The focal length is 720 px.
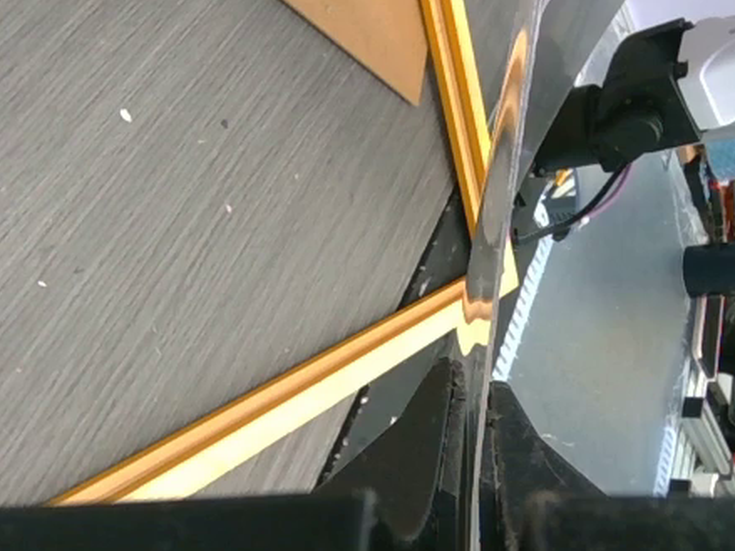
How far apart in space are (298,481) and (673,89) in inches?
13.63

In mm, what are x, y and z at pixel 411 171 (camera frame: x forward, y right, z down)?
(477, 30, -67)

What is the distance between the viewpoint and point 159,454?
1.072 ft

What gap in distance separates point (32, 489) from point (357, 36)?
293 mm

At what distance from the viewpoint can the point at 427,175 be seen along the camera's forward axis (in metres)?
0.488

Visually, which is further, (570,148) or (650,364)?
(650,364)

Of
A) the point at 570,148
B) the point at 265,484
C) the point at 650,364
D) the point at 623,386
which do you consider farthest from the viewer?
the point at 650,364

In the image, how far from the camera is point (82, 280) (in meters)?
0.312

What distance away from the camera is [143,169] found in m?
0.335

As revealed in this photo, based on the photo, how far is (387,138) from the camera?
46.2cm

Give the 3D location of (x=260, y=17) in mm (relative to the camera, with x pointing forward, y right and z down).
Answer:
(391, -53, -133)

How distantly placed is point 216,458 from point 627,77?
36.7cm

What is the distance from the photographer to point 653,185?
824 mm

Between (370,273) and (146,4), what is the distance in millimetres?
183

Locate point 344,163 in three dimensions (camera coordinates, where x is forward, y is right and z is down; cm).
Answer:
(43.1, -1.1, -6.5)

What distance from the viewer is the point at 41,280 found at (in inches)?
11.82

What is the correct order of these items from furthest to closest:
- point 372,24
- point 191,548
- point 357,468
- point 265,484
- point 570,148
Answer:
point 570,148 > point 372,24 > point 265,484 > point 357,468 > point 191,548

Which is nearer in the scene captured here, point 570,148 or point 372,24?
point 372,24

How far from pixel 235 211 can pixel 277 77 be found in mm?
79

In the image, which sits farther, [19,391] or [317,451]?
[317,451]

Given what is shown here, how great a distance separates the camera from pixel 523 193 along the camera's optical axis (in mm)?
566

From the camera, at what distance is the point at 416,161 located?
48.1cm

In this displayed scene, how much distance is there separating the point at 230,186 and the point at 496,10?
12.44 inches
